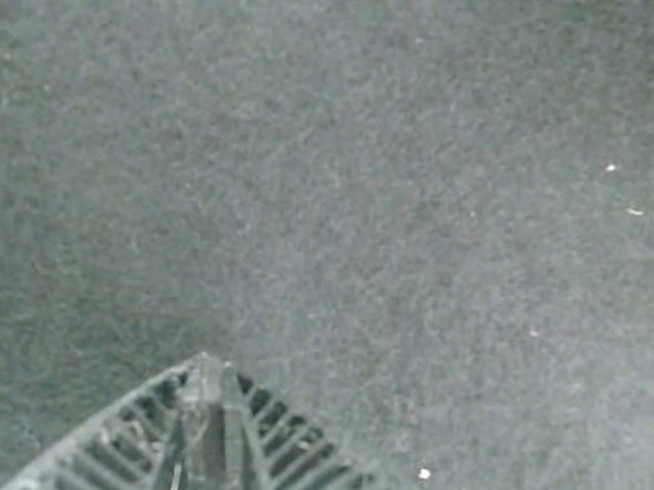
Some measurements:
**Question:** What's the range from the camera to point (45,287) in centimetres?
**Answer:** Point (45,287) sits about 16.4 centimeters away.

**Question:** What's the distance to point (26,378) from the camera position in centimetres?
**Answer:** Looks like 15.7 centimeters.

**Question:** If you measured from the camera, would point (267,417) or point (275,185) be closer?
**Answer:** Point (267,417) is in front.

**Question:** Pick the farther one: point (335,168) or point (280,466).
**Answer:** Point (335,168) sits farther back.

**Question:** What's the distance between point (275,185) and point (335,168) in centimetres?
**Answer:** Approximately 1.4 centimeters.

